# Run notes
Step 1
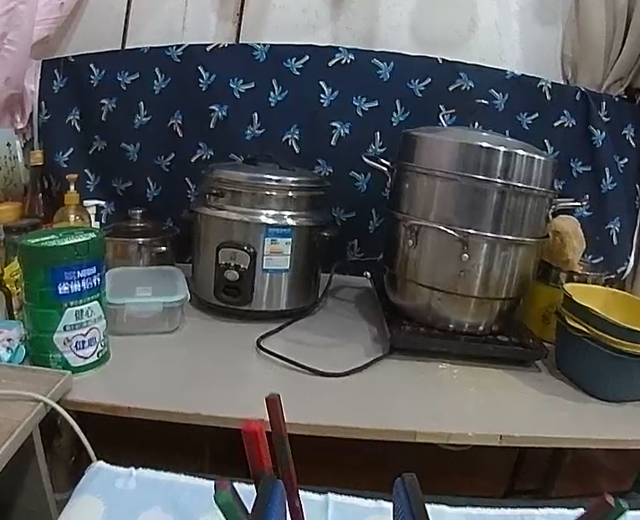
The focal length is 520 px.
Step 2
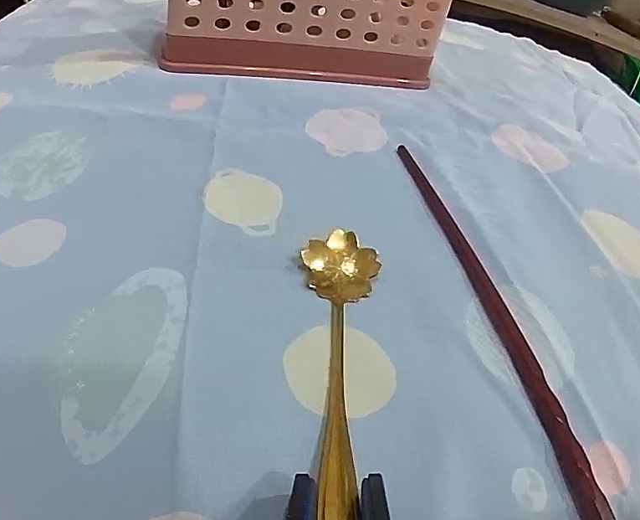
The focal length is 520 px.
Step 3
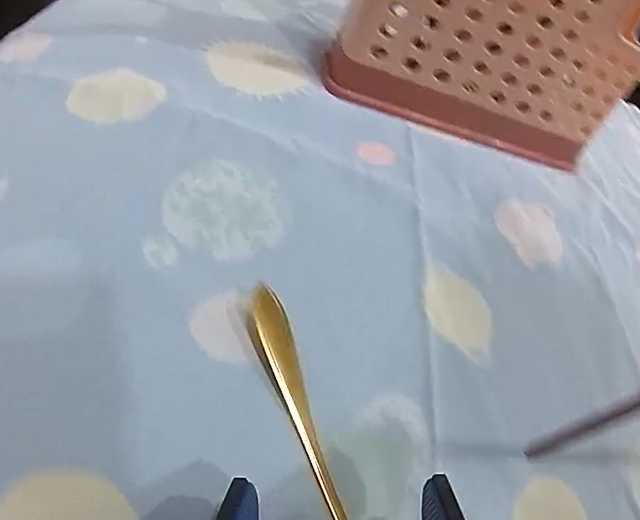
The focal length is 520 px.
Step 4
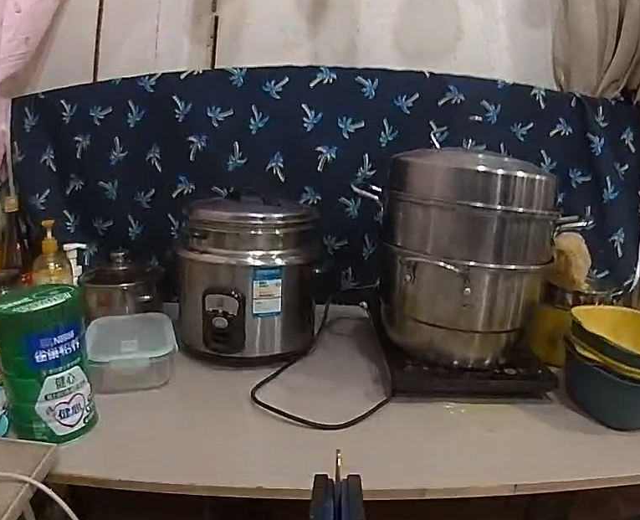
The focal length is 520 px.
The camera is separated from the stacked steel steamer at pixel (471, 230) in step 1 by 762 mm.
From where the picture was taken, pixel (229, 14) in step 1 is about 1133 mm away.
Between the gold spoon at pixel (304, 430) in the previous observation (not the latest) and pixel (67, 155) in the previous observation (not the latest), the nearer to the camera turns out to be the gold spoon at pixel (304, 430) in the previous observation (not the latest).
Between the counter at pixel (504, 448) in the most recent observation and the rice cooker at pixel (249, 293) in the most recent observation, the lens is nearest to the counter.
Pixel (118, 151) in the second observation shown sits 226 mm from the camera.
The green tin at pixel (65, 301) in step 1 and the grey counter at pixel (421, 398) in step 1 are 497 mm apart.
